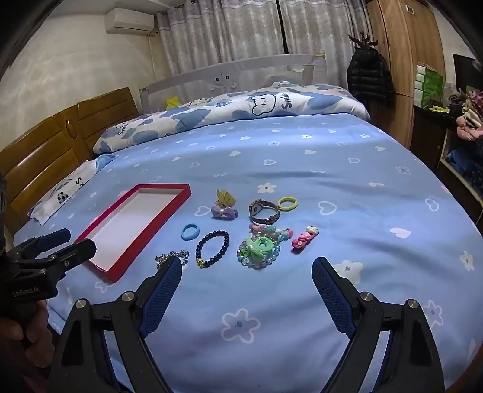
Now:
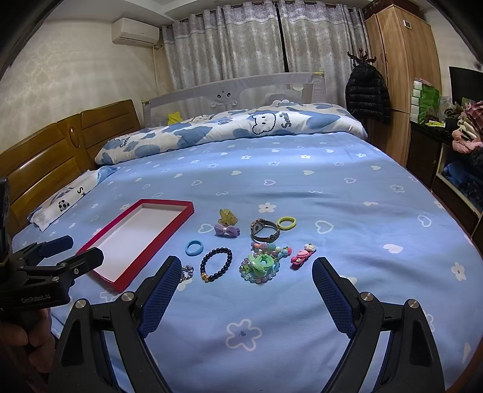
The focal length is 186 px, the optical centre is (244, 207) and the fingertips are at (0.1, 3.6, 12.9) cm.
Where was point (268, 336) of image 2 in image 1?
[267, 327]
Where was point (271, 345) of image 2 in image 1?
[270, 338]
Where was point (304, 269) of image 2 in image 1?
[306, 254]
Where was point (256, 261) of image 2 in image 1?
[255, 245]
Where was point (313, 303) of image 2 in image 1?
[315, 292]
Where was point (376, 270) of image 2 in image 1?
[383, 255]
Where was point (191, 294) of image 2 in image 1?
[186, 281]
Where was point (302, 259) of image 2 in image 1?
[304, 242]
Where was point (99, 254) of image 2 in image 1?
[91, 246]
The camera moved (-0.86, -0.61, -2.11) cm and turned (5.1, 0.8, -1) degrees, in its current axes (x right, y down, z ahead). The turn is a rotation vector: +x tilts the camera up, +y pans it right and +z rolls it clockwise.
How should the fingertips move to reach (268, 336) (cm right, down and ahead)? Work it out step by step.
Match in image 1: (267, 327)
Lens distortion: too large to triangulate
Depth ≈ 17.9 cm
Right of the camera ≈ 2.8 cm
Down from the camera ≈ 15.0 cm
From the fingertips = (right, down, depth) - fingertips = (2.8, 15.0, 17.9) - (0.1, 3.6, 12.9) = (2.7, 11.4, 5.0) cm
Would the fingertips close on that exact spot? no
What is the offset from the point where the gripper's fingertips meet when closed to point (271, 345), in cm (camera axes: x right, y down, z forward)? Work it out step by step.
Match in image 1: (270, 338)
Lens distortion: too large to triangulate
Depth ≈ 16.8 cm
Right of the camera ≈ 3.1 cm
Down from the camera ≈ 15.8 cm
From the fingertips = (right, down, depth) - fingertips = (3.1, 15.8, 16.8) - (0.1, 3.6, 12.9) = (3.0, 12.2, 3.9) cm
Would the fingertips close on that exact spot? no
